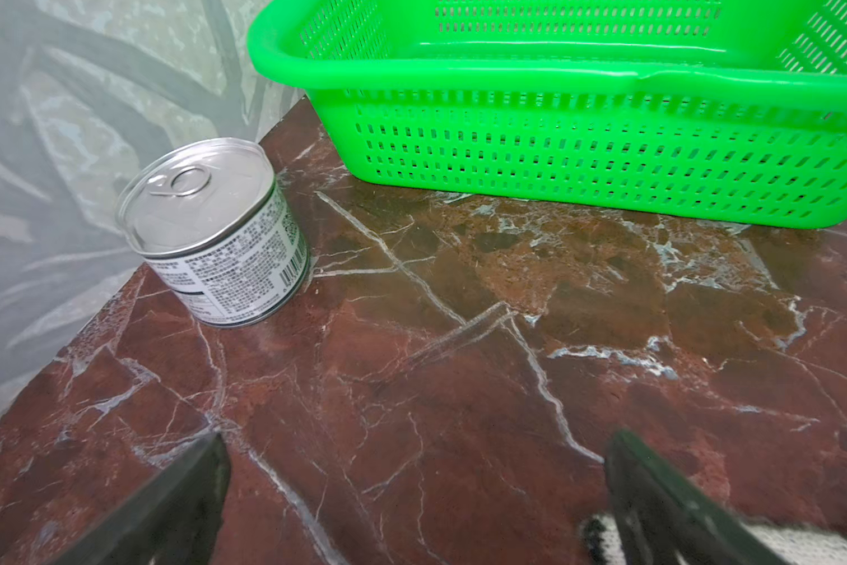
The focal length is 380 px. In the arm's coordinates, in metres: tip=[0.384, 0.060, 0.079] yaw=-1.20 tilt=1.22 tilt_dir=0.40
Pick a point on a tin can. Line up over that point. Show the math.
Tin can: pixel (202, 214)
Where the gripper would land: (429, 506)
Offset right in the picture ≈ -0.099 m
Offset up in the picture ≈ 0.098 m
Picture right, in the arm's axes = (cos(yaw), sin(yaw)) = (cos(-1.20), sin(-1.20)) = (0.362, -0.932)
Picture up, in the arm's axes = (-sin(yaw), cos(yaw)) = (0.932, 0.362)
Move = offset right * picture right + offset up * picture up = -0.099 * (0.362, -0.932) + 0.098 * (0.932, 0.362) = (0.055, 0.128) m
Target = tip + move = (0.384, 0.060) + (0.055, 0.128) = (0.439, 0.188) m
Length of the move = sqrt(0.055^2 + 0.128^2) = 0.139 m
Lined up before moving (within 0.02 m)? 0.139 >= 0.02, so no
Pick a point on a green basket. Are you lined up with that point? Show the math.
Green basket: pixel (800, 95)
Where the gripper would land: (429, 506)
Offset right in the picture ≈ 0.138 m
Offset up in the picture ≈ 0.095 m
Picture right, in the arm's axes = (cos(yaw), sin(yaw)) = (cos(-1.20), sin(-1.20)) = (0.362, -0.932)
Picture up, in the arm's axes = (-sin(yaw), cos(yaw)) = (0.932, 0.362)
Move = offset right * picture right + offset up * picture up = 0.138 * (0.362, -0.932) + 0.095 * (0.932, 0.362) = (0.138, -0.094) m
Target = tip + move = (0.384, 0.060) + (0.138, -0.094) = (0.522, -0.034) m
Length of the move = sqrt(0.138^2 + (-0.094)^2) = 0.167 m
Lined up (within 0.02 m)? 0.167 >= 0.02, so no
